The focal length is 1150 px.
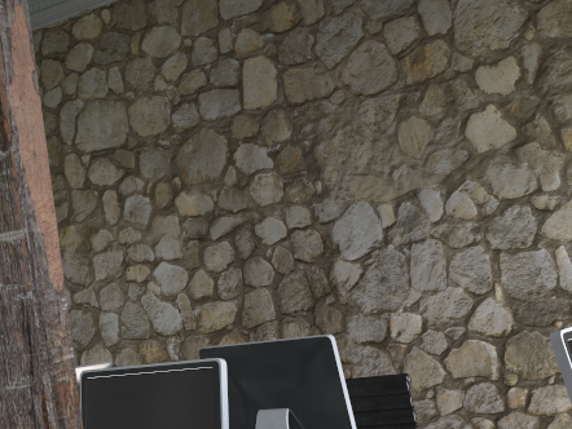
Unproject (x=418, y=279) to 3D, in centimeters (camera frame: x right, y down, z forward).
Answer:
(50, 25, 445)

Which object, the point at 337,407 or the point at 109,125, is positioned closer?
the point at 337,407

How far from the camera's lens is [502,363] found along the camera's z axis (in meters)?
4.29

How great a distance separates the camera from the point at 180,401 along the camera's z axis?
114 inches

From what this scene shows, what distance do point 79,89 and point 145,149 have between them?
1.62 feet

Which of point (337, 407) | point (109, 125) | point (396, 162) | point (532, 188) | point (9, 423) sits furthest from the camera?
point (109, 125)

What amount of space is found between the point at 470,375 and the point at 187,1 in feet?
6.57

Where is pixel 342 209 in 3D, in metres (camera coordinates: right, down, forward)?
(0.22, -0.02, 4.62)

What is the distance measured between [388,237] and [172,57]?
4.30 ft

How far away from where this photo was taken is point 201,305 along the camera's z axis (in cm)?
501

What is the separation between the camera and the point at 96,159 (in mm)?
5326

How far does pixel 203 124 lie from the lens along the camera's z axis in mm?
4988

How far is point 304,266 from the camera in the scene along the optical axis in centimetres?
473

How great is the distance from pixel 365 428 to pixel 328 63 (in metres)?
1.49

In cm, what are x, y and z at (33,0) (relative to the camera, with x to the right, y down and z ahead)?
(-121, -103, 543)

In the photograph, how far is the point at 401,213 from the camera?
449 cm

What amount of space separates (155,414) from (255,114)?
7.07 feet

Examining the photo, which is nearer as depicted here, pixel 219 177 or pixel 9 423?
pixel 9 423

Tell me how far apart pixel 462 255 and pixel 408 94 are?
648 mm

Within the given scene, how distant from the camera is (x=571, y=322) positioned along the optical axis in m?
4.14

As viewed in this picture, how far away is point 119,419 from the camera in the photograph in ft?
9.80

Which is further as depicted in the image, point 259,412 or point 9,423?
point 259,412

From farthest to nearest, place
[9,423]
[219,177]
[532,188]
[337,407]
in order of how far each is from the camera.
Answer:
1. [219,177]
2. [532,188]
3. [337,407]
4. [9,423]
